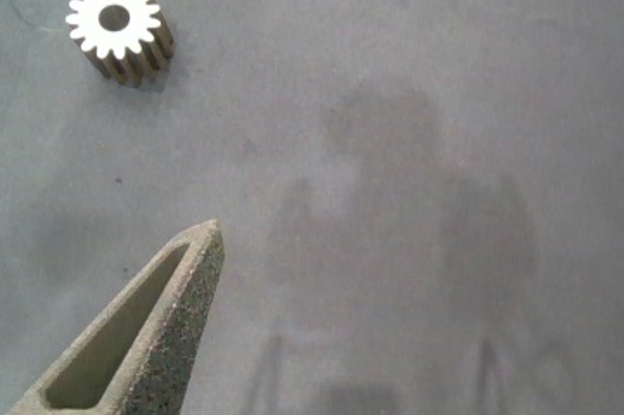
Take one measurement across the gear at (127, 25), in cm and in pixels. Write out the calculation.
Real size ≈ 4.0 cm
Opposite edges: (88, 56), (155, 4)
Size in pixels = sqrt((155 - 88)^2 + (56 - 4)^2) = 85 px
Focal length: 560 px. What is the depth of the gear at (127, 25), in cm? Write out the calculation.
Depth = focal length * real size / size in pixels = 560 * 4.0 / 85 = 26.4 cm
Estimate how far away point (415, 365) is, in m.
0.270
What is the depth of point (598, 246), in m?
0.290
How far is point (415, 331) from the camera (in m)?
0.273
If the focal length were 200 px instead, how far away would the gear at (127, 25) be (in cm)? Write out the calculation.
Depth = focal length * real size / size in pixels = 200 * 4.0 / 85 = 9.4 cm
